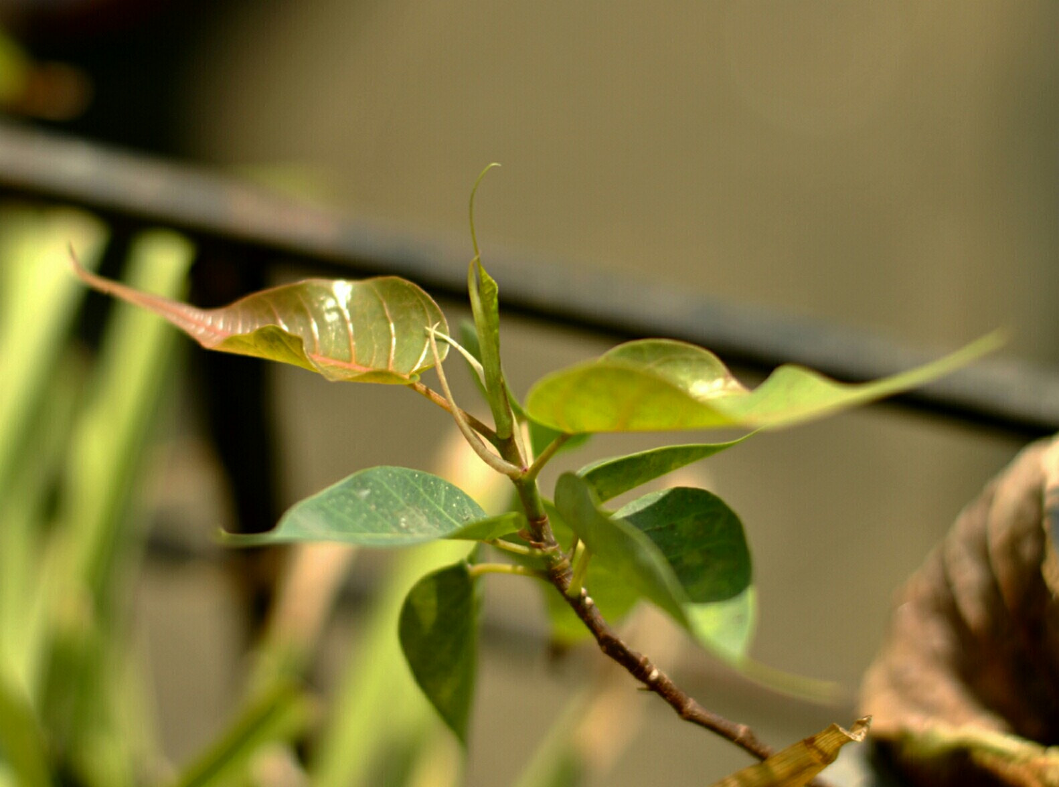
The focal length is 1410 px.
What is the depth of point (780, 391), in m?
0.23
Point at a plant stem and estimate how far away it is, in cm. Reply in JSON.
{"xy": [616, 643], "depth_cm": 25.5}
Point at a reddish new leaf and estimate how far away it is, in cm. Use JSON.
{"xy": [311, 324], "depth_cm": 26.8}
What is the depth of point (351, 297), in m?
0.27
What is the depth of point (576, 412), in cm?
23.9
